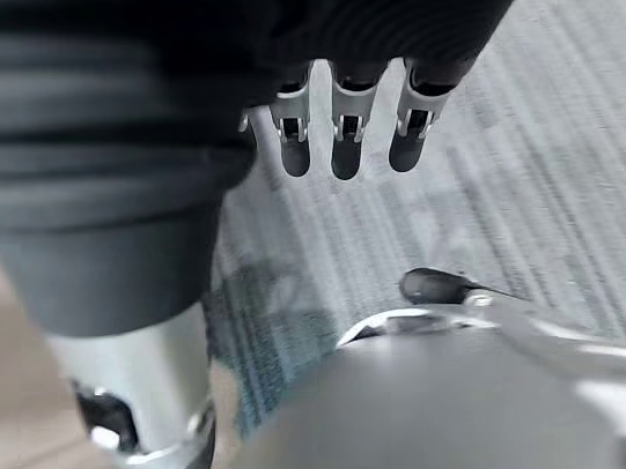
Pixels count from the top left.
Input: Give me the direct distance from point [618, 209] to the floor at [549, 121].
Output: 16.3 centimetres
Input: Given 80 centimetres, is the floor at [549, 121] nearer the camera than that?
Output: yep
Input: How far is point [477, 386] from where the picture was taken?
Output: 14.4 centimetres
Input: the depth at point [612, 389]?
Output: 14.5 centimetres
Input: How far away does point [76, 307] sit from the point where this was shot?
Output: 6.0 centimetres
